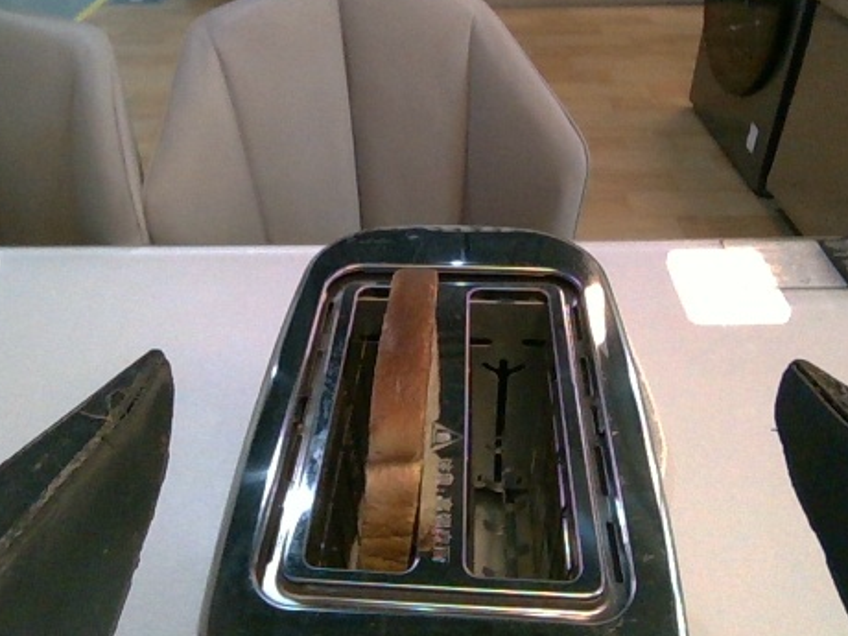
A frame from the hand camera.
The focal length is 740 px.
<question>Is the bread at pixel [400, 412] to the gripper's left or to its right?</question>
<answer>left</answer>
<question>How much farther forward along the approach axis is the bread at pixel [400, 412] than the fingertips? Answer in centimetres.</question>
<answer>about 10.2 cm</answer>
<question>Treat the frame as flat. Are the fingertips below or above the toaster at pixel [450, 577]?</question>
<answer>above</answer>
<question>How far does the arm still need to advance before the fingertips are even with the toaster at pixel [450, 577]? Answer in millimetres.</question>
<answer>about 65 mm</answer>
